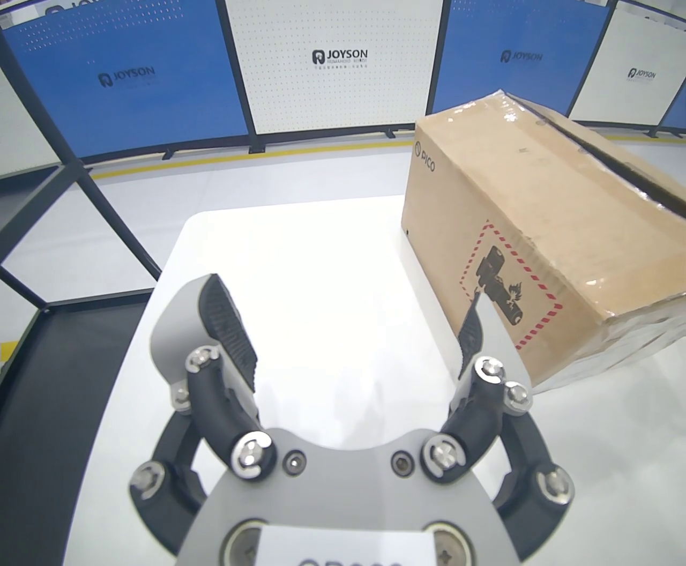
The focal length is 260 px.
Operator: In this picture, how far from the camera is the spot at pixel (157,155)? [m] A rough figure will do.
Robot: 2.11 metres or so.
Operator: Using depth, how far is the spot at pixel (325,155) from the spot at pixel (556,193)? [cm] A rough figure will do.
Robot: It comes to 218 centimetres.
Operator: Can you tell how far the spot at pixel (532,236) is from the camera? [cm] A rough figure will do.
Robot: It's about 18 centimetres away.
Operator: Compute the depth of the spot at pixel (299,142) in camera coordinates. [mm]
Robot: The depth is 2251 millimetres.
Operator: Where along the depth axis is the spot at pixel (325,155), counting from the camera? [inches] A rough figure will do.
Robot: Around 83 inches.
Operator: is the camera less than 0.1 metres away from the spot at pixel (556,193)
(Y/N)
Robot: N
